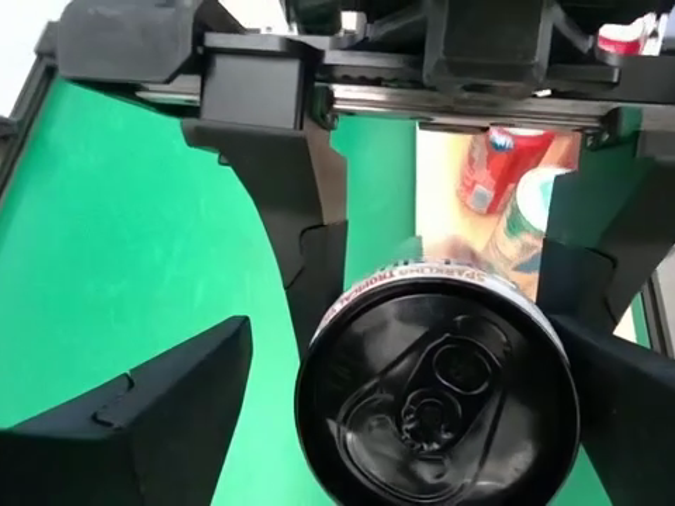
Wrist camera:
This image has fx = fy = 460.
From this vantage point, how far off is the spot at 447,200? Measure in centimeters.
47.2 centimeters

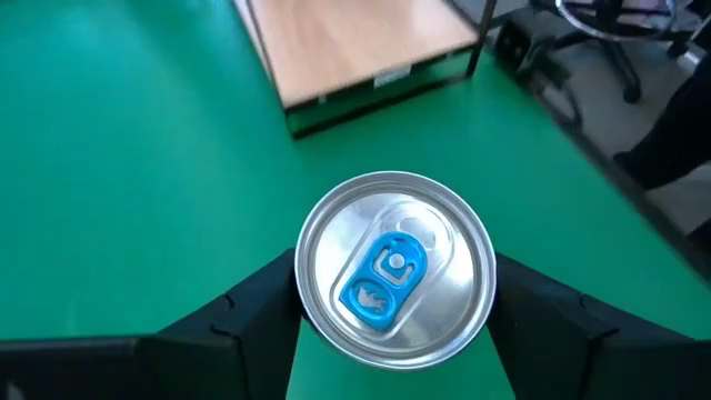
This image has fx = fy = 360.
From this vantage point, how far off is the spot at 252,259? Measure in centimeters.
29.3 centimeters

